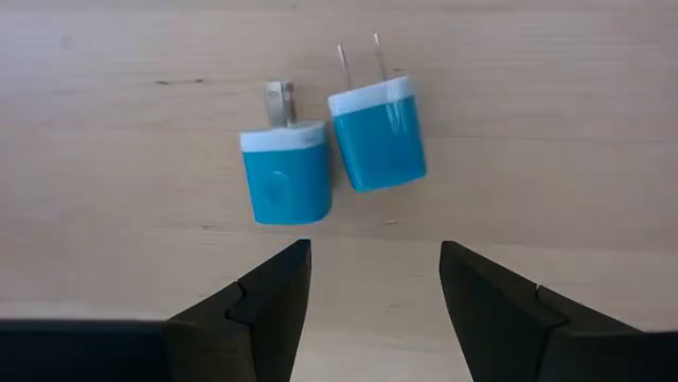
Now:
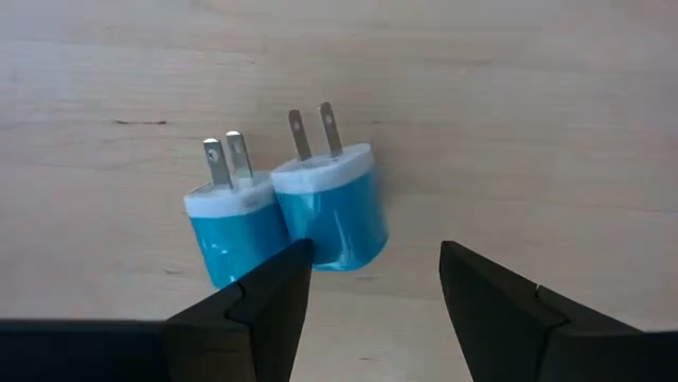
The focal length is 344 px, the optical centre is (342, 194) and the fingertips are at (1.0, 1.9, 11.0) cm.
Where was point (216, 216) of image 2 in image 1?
[273, 150]
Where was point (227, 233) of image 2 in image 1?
[282, 165]
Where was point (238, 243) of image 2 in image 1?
[292, 175]
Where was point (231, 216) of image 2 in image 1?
[288, 150]
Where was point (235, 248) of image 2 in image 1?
[289, 180]
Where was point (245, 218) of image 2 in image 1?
[303, 152]
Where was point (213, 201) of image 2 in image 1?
[271, 135]
